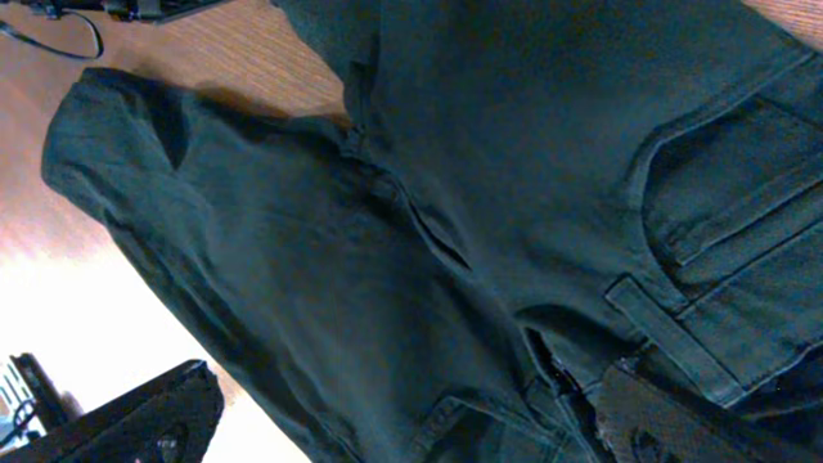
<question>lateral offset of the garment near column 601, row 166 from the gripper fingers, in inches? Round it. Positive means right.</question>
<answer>4</answer>
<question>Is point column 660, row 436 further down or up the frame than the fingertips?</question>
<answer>down</answer>
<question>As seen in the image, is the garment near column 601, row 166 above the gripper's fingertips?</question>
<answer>yes</answer>
